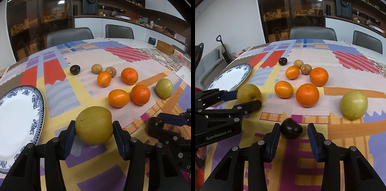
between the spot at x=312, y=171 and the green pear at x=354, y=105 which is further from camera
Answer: Probably the green pear at x=354, y=105.
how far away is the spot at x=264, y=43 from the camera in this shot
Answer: 142.1 cm from the camera.
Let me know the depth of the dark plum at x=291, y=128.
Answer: 10.7 cm from the camera.
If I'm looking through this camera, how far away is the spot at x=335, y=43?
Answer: I'd say 45.6 cm.
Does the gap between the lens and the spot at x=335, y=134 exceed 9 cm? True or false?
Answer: True
